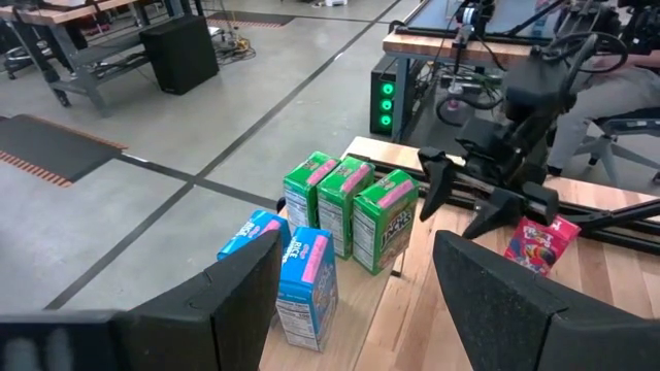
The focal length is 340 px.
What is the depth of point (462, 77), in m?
2.53
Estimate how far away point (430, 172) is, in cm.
45.5
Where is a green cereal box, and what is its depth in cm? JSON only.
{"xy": [386, 202], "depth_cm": 37.2}
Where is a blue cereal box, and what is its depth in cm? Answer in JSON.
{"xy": [307, 278], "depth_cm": 30.0}
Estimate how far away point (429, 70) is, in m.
2.71
